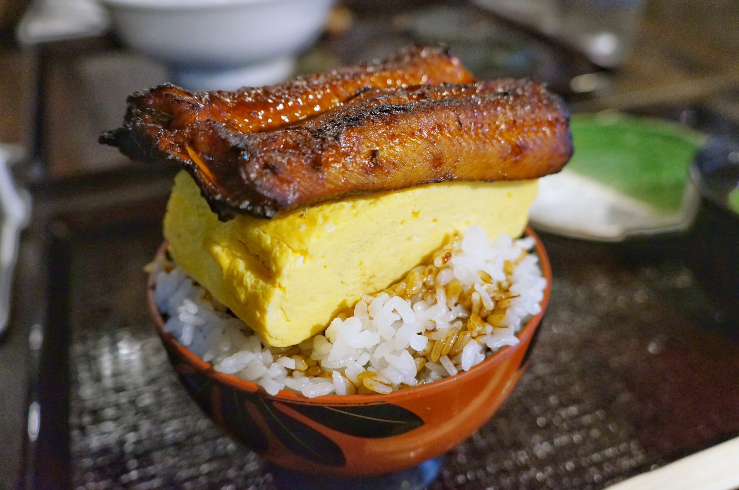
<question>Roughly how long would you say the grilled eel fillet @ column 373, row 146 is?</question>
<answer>12.7 cm.</answer>
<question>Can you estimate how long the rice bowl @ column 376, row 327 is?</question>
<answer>10.5 cm.</answer>
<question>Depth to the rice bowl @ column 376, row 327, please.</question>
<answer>20.8 cm.</answer>
